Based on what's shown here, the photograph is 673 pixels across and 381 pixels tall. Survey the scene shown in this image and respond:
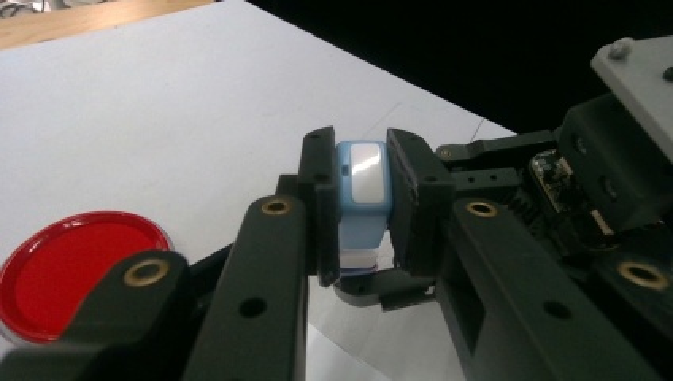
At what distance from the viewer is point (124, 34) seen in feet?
1.193

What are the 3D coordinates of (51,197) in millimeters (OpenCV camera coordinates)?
(-179, 4, 215)

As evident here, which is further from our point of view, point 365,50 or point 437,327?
point 365,50

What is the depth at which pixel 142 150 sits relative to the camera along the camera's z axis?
259 mm

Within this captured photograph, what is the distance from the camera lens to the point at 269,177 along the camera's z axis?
0.272 metres

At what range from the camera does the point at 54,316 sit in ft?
0.522

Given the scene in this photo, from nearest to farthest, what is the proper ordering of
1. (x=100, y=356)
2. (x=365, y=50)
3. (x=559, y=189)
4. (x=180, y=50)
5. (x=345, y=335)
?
(x=100, y=356) < (x=559, y=189) < (x=345, y=335) < (x=180, y=50) < (x=365, y=50)

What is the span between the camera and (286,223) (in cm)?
7.4

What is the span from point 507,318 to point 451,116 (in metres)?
0.377

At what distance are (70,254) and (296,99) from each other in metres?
0.240

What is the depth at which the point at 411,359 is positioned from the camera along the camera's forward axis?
19.8 centimetres

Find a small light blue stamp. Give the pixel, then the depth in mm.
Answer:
(361, 194), 102 mm

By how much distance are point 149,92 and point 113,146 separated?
0.077 metres

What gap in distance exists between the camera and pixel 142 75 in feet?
1.061

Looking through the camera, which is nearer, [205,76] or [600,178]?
[600,178]

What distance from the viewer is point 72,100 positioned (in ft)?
0.912

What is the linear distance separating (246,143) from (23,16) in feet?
1.051

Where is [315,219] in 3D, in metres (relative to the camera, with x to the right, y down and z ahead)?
(-0.006, 0.007, 0.088)
